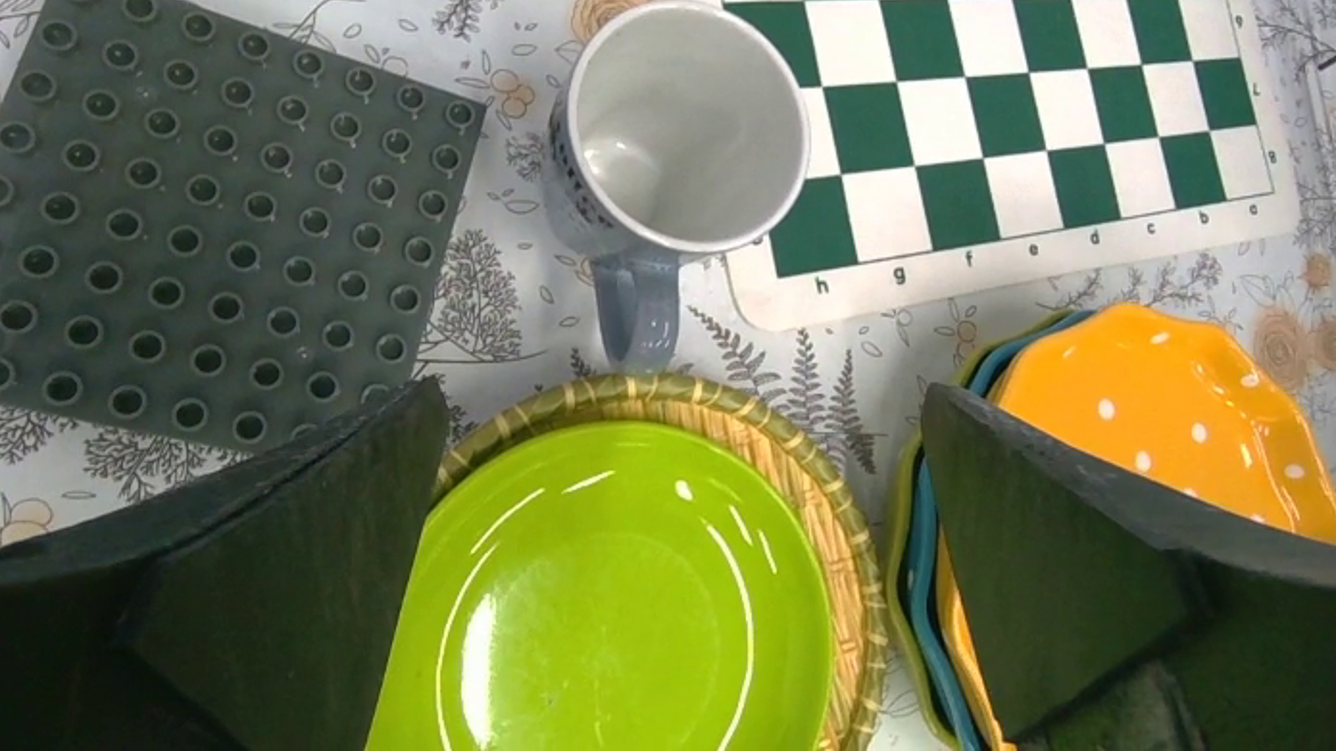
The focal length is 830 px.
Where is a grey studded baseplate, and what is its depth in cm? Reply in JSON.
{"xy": [177, 290], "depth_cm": 23.8}
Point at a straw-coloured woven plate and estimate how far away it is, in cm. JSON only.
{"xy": [692, 404], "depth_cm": 27.7}
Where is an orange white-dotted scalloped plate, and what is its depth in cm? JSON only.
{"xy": [1140, 385], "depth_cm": 32.2}
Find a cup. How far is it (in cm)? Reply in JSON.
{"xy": [675, 150], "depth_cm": 29.1}
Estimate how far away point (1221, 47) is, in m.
0.43
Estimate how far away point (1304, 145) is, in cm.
44.3
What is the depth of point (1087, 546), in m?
0.09
